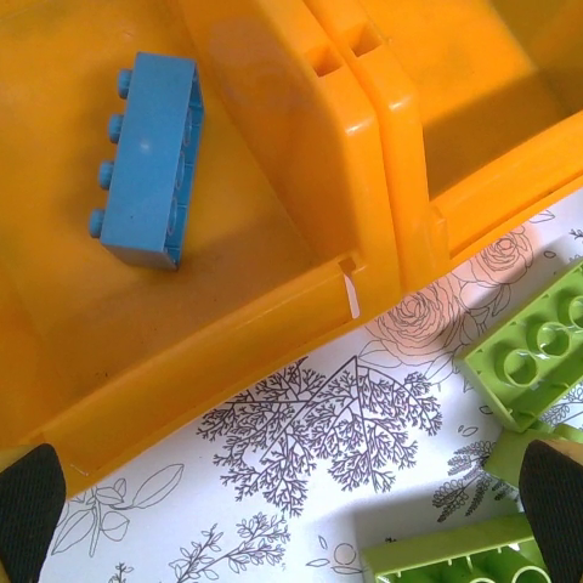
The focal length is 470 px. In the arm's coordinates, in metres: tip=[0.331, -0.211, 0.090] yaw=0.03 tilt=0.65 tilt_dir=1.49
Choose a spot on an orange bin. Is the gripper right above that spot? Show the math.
Orange bin: pixel (253, 352)
Spot straight below the gripper: (271, 431)
Offset right in the picture: about -0.007 m
Offset up in the picture: about 0.025 m
Picture right, in the arm's axes = (cos(yaw), sin(yaw)) = (cos(0.03), sin(0.03)) = (1.000, 0.030)
Picture up, in the arm's axes = (-sin(yaw), cos(yaw)) = (-0.030, 1.000)
Move = offset right * picture right + offset up * picture up = -0.007 * (1.000, 0.030) + 0.025 * (-0.030, 1.000) = (-0.008, 0.025) m
Target = tip + move = (0.331, -0.211) + (-0.008, 0.025) = (0.323, -0.186) m
Length of the move = sqrt((-0.008)^2 + 0.025^2) = 0.026 m
Lined up (within 0.02 m)? 0.026 >= 0.02, so no
